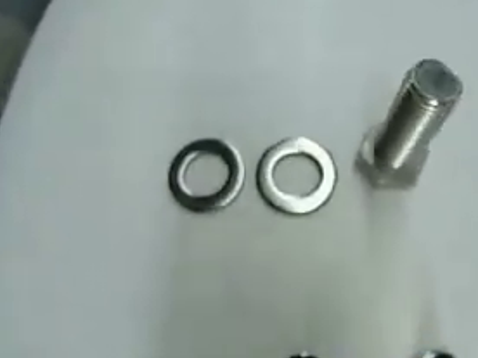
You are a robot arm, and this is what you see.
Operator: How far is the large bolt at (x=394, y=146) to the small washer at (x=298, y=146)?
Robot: A straight line from the large bolt at (x=394, y=146) to the small washer at (x=298, y=146) would be 2in long.
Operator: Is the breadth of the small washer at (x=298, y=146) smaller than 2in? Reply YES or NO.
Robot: YES
